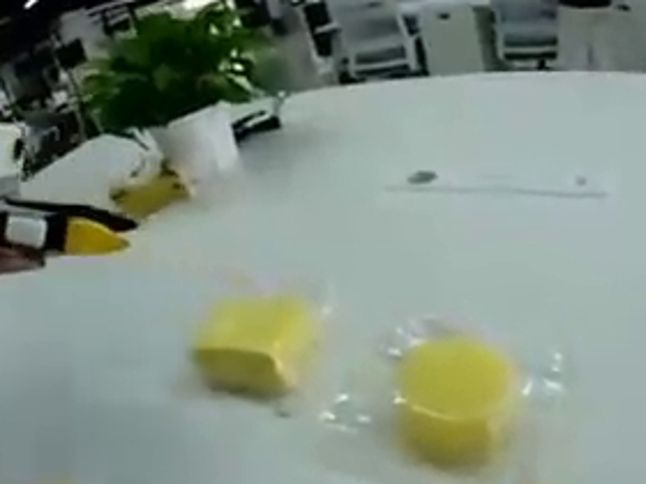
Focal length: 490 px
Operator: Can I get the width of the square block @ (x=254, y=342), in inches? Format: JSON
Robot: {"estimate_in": 4}
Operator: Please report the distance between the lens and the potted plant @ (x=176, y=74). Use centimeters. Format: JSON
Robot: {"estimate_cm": 75}
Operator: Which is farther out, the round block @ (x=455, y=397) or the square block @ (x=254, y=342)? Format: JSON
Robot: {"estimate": "square block"}
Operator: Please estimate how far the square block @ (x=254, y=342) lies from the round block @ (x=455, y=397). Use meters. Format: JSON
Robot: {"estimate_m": 0.16}
